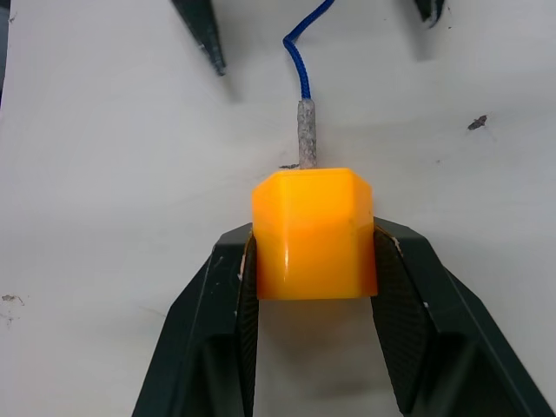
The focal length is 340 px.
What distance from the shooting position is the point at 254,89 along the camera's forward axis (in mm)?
115

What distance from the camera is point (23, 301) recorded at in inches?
4.26

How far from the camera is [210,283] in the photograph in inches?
2.66

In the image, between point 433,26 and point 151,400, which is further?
point 433,26

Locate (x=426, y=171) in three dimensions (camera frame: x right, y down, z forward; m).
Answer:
(0.046, -0.011, 0.106)

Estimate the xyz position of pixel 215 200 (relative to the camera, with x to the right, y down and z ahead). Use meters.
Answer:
(-0.020, -0.002, 0.108)

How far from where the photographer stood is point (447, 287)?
0.064 m

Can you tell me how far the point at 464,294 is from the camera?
0.064m

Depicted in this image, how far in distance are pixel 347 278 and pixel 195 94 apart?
82 mm

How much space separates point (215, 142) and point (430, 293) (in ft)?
0.260

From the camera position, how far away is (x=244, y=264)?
0.072 m

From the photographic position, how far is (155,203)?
111 mm

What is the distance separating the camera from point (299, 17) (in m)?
0.120

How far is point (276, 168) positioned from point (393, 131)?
39 millimetres

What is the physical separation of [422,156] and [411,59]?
0.035 metres

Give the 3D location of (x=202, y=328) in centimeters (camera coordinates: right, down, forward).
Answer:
(-1.3, 2.2, 6.0)

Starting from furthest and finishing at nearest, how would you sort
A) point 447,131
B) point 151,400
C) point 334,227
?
point 447,131
point 334,227
point 151,400

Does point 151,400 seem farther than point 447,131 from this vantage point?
No

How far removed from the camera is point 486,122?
0.109 metres

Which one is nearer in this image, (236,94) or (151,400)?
(151,400)

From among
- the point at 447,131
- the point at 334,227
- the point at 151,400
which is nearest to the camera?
the point at 151,400

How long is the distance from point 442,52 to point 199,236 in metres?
0.102
